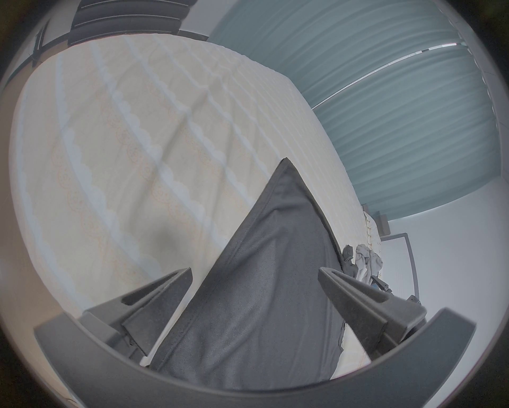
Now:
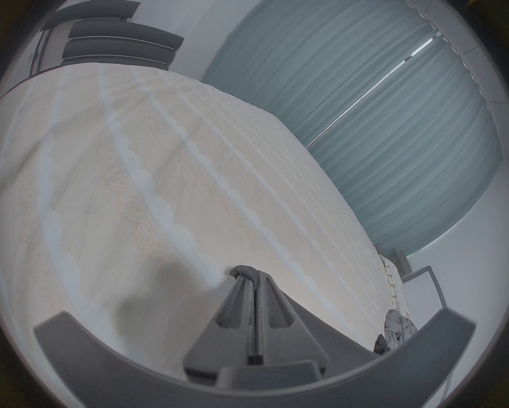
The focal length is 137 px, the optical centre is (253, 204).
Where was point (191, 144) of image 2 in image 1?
[260, 107]
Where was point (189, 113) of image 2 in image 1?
[250, 86]
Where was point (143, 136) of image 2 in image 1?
[244, 101]
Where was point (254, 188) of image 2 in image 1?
[284, 131]
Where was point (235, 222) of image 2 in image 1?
[280, 141]
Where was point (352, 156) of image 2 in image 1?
[353, 123]
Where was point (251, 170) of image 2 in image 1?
[282, 122]
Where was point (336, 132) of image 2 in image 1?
[341, 99]
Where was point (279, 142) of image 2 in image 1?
[293, 105]
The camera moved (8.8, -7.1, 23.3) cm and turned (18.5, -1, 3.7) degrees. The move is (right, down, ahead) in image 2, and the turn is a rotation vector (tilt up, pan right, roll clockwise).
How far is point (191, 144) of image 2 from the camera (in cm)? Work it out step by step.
Same point in image 1: (260, 107)
Lens distortion: too large to triangulate
Estimated depth ≈ 15.5 cm
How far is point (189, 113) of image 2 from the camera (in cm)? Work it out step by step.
Same point in image 1: (250, 86)
Lens distortion: too large to triangulate
Estimated depth ≈ 19.4 cm
